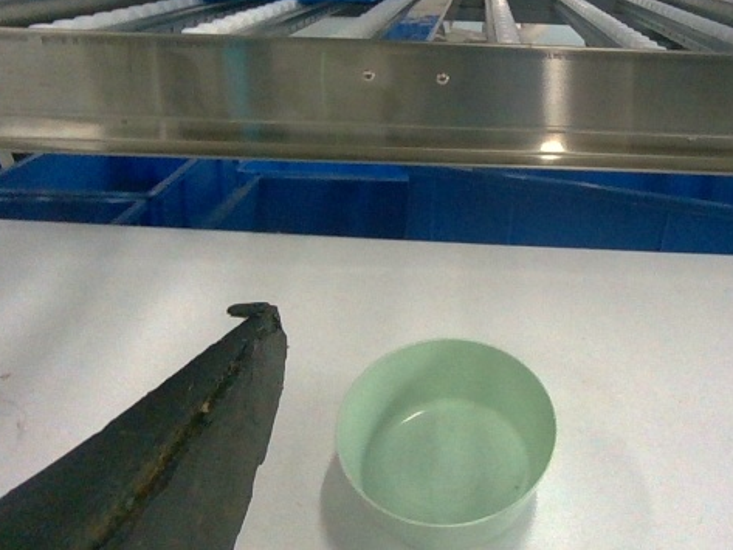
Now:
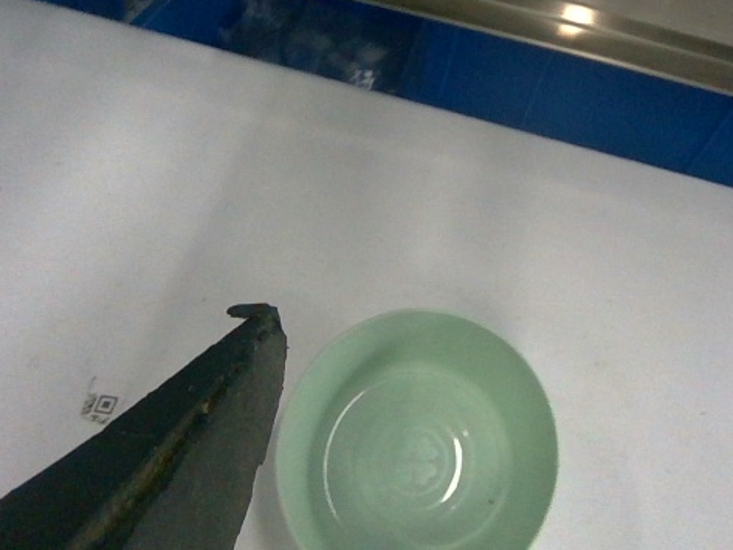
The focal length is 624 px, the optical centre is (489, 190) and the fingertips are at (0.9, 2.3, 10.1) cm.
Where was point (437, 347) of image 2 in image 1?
[453, 381]
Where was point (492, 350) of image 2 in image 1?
[498, 368]
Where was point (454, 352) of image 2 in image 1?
[466, 378]
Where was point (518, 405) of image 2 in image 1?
[523, 403]
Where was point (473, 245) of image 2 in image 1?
[473, 319]
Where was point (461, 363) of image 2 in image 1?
[473, 388]
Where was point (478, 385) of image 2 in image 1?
[490, 406]
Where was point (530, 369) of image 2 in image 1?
[532, 373]
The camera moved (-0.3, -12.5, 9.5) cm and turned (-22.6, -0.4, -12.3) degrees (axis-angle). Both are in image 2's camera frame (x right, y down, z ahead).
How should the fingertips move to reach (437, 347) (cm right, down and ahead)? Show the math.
Same point in image 1: (453, 381)
Lens distortion: small
With the camera's turn undone = (453, 381) rotated by (22.6, 0.4, 12.3) degrees = (446, 120)
Disparity in y = 120 - 347 = -227 px
Pixels from centre = 120 - 190 = -70 px
Depth = (focal length × move down - pixels from centre × move ahead) / disparity = (624 × (-12.5) - (-70) × 9.5) / (-227) = (-7800 - (-665)) / (-227) = -7135 / (-227) = 31.4 cm
Right of the camera = (x - centre x) × depth / focal length = (437 - 489) × 31.4 / 624 = -2.6 cm
Down from the camera = (y - centre y) × depth / focal length = (347 - 190) × 31.4 / 624 = 7.9 cm
From the fingertips = (right, down, depth) - fingertips = (-2.6, 7.9, 31.4) - (0.9, 2.3, 10.1) = (-3.5, 5.6, 21.3) cm
Between the fingers? no
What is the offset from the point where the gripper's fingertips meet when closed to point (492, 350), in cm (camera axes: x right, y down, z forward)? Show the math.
Same point in image 1: (498, 368)
Lens distortion: small
With the camera's turn undone = (498, 368) rotated by (22.6, 0.4, 12.3) degrees = (491, 117)
Disparity in y = 117 - 350 = -233 px
Pixels from centre = 117 - 190 = -73 px
Depth = (focal length × move down - pixels from centre × move ahead) / disparity = (624 × (-12.5) - (-73) × 9.5) / (-233) = (-7800 - (-693.5)) / (-233) = -7106.5 / (-233) = 30.5 cm
Right of the camera = (x - centre x) × depth / focal length = (492 - 489) × 30.5 / 624 = 0.1 cm
Down from the camera = (y - centre y) × depth / focal length = (350 - 190) × 30.5 / 624 = 7.8 cm
From the fingertips = (right, down, depth) - fingertips = (0.1, 7.8, 30.5) - (0.9, 2.3, 10.1) = (-0.8, 5.5, 20.4) cm
Between the fingers? no
